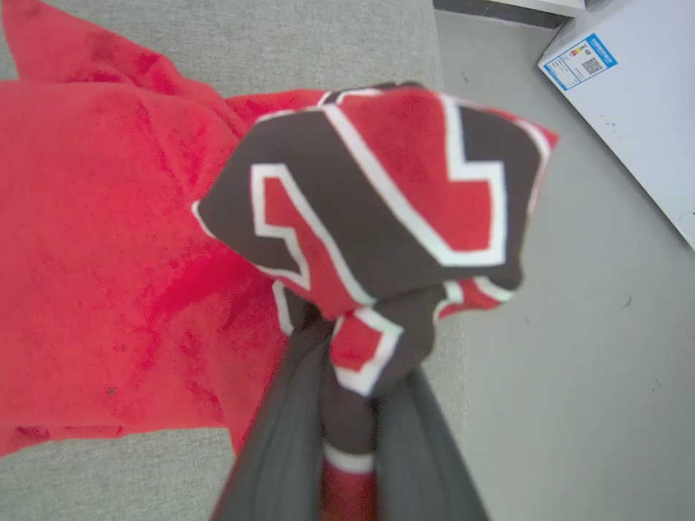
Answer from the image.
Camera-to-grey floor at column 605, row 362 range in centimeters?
68.1
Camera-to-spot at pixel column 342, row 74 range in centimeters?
20.2
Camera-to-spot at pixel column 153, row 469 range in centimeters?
16.4
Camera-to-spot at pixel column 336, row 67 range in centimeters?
20.1
